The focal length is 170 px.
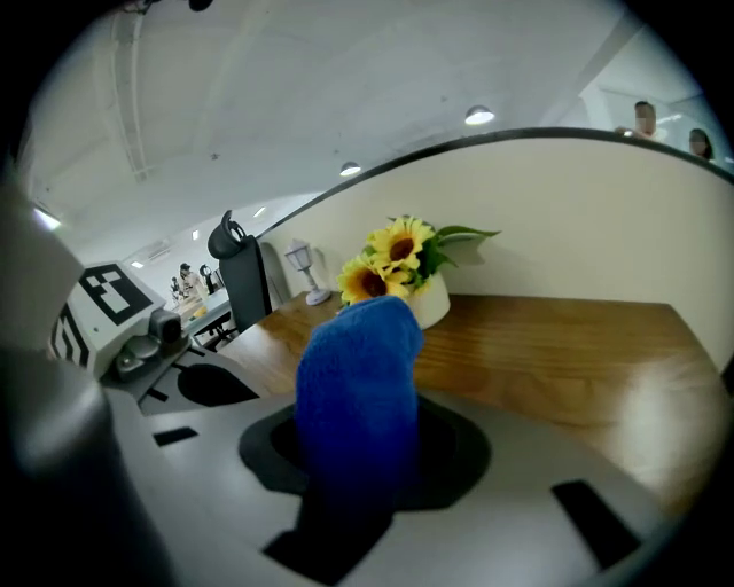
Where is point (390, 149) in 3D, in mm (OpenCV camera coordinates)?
(654, -4268, 4138)

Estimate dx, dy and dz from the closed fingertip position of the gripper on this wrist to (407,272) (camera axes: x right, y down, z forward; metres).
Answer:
(0.054, -0.081, 0.095)

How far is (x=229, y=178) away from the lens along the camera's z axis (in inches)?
100.66

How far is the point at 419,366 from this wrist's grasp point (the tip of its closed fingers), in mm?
133

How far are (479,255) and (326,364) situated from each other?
30.7 centimetres

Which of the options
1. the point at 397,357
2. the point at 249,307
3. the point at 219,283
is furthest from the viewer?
the point at 219,283

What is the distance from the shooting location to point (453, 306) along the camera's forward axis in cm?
29.7

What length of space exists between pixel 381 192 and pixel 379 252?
17.1 centimetres

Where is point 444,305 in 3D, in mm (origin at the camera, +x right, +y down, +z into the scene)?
(124, 16, 268)

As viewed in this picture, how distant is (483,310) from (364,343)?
26.2cm

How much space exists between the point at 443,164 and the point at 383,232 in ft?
0.539

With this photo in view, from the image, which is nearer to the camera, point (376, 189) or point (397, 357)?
point (397, 357)

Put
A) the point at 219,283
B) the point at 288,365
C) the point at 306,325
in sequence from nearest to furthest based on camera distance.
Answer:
the point at 288,365 < the point at 306,325 < the point at 219,283

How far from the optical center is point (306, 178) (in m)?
3.942

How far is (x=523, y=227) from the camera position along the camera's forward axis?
20.8cm

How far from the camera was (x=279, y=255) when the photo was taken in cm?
65.4

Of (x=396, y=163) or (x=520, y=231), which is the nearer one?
(x=520, y=231)

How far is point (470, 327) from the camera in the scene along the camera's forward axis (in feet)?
0.784

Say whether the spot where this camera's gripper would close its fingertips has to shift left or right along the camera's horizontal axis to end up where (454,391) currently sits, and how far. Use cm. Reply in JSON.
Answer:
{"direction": "right", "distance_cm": 10.2}

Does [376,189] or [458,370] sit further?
[376,189]

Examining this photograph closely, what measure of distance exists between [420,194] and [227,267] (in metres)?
0.951

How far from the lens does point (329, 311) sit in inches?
17.05

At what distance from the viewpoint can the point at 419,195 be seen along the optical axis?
0.917 feet

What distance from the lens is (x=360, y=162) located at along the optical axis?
4401mm

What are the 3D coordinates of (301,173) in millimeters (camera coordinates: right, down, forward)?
(-1711, -3124, 3719)

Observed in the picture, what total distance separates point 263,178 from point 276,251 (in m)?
4.055

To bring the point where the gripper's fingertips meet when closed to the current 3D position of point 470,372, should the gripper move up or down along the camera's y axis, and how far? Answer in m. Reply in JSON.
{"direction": "down", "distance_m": 0.037}
